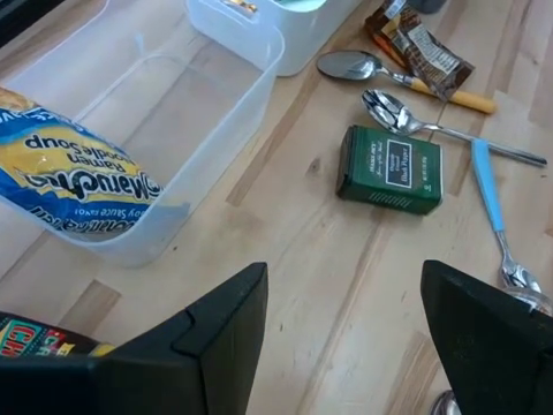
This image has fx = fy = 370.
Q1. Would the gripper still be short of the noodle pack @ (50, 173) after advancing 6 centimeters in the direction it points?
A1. yes

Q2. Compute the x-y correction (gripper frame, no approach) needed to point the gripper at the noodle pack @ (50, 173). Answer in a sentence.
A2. The lateral and vertical move bringing the gripper in line with the noodle pack @ (50, 173) is 14.3 centimeters to the left and 0.9 centimeters up.

